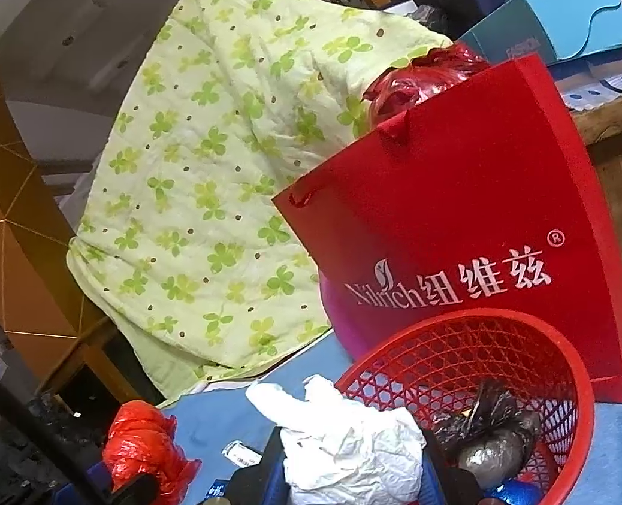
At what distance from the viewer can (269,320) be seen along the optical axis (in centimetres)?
111.5

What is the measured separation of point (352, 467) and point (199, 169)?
4.114 ft

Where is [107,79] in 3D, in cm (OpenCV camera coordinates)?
(-197.2, -179.6, 290.8)

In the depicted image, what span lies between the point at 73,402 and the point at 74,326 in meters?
0.341

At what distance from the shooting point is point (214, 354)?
1.120 m

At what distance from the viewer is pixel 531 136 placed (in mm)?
210

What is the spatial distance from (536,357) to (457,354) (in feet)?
0.291

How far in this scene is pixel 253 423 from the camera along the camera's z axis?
0.719 meters

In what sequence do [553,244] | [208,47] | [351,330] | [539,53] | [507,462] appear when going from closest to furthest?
[507,462], [553,244], [539,53], [351,330], [208,47]

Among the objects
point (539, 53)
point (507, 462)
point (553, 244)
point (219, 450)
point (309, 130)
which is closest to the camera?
point (507, 462)

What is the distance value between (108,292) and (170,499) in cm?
126.6

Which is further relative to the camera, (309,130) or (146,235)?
(146,235)

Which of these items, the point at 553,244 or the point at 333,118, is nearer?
the point at 553,244

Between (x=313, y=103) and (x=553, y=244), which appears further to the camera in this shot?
(x=313, y=103)

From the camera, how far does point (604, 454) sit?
0.701ft

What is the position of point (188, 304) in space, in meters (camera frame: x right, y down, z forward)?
(-0.428, 0.165, 1.222)

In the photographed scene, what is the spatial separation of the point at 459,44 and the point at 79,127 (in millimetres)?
3815

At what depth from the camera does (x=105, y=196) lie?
4.228 ft

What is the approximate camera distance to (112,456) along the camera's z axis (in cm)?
17.7

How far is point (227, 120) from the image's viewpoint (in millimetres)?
1188

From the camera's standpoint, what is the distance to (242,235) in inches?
48.33

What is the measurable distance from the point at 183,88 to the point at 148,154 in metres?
0.269

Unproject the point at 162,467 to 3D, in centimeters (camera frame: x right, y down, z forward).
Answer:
(-9.3, 12.1, 17.8)
